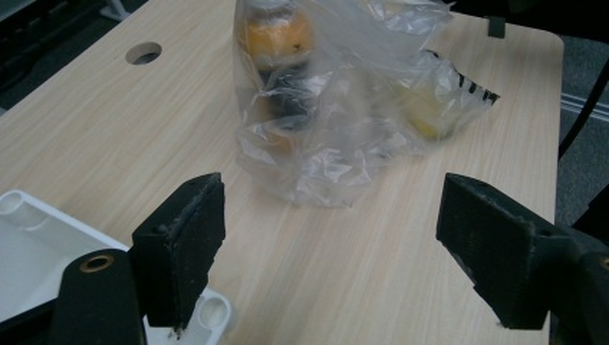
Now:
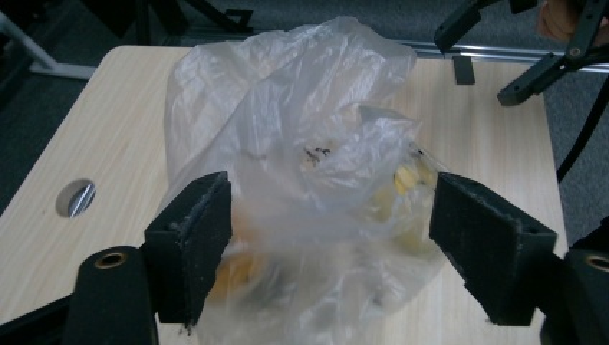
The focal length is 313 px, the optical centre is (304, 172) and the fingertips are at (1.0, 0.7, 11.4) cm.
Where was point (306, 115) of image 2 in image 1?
out of view
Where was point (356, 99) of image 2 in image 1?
out of view
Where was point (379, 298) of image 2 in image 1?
[385, 154]
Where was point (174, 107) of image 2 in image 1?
out of view
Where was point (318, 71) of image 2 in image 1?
out of view
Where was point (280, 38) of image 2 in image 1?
out of view
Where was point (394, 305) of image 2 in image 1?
[398, 162]
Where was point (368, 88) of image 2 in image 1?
out of view
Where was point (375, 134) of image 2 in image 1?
[414, 15]
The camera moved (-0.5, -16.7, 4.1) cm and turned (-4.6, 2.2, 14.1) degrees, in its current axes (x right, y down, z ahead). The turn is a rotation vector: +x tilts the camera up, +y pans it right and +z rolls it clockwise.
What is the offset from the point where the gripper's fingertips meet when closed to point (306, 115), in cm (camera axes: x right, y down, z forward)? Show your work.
In image 1: out of view, so can't triangulate
Estimated depth ≈ 20.1 cm
Right of the camera = (x − centre x) × depth / focal length = (306 − 304) × 20.1 / 313 = 0.1 cm
Down from the camera = (y − centre y) × depth / focal length = (115 − 172) × 20.1 / 313 = -3.7 cm
From the fingertips = (right, down, depth) − fingertips = (0.1, -3.7, 20.1) − (1.0, 0.7, 11.4) = (-0.9, -4.4, 8.7) cm
Would the fingertips close on that exact spot? no
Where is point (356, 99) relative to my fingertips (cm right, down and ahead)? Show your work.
In image 1: out of view, so can't triangulate
Estimated depth ≈ 21.4 cm
Right of the camera = (x − centre x) × depth / focal length = (356 − 304) × 21.4 / 313 = 3.6 cm
Down from the camera = (y − centre y) × depth / focal length = (99 − 172) × 21.4 / 313 = -5.0 cm
From the fingertips = (right, down, depth) − fingertips = (3.6, -5.0, 21.4) − (1.0, 0.7, 11.4) = (2.6, -5.7, 10.0) cm
Would the fingertips close on that exact spot? no
